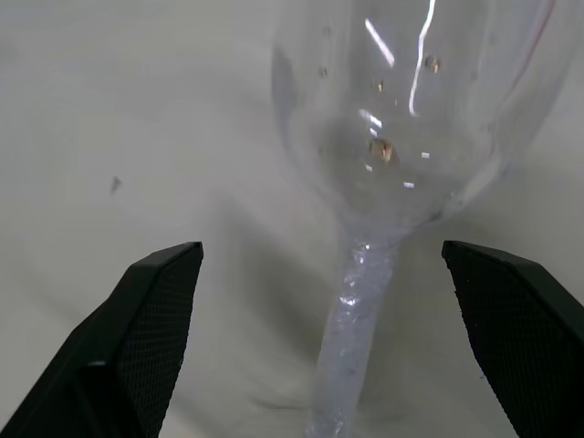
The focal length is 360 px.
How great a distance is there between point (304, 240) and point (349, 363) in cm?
4.8

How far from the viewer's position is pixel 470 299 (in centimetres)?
8.9

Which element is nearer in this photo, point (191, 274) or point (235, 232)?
point (191, 274)

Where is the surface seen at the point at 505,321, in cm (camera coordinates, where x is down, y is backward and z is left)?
(2.2, -7.5, -4.6)

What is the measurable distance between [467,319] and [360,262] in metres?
0.04

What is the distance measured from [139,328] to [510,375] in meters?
0.07

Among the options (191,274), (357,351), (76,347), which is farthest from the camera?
(357,351)

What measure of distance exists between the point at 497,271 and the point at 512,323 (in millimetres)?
11

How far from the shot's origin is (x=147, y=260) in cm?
8.1

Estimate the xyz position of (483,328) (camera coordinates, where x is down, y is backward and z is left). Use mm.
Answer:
(26, -83, -46)

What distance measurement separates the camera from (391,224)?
11.6 centimetres

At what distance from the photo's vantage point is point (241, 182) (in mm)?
143

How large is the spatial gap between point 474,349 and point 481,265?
0.02 m

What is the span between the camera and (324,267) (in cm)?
14.2

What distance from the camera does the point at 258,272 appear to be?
0.476 ft

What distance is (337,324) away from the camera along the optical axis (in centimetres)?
12.5

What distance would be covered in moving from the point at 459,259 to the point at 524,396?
3.5 cm

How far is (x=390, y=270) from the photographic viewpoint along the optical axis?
0.12 metres

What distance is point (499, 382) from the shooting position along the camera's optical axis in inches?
3.01

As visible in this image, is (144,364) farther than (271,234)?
No

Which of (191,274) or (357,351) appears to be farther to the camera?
(357,351)

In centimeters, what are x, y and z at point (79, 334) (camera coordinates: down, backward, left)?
(2.0, -6.1, 3.5)

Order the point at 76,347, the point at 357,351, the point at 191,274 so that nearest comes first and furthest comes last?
the point at 76,347 → the point at 191,274 → the point at 357,351
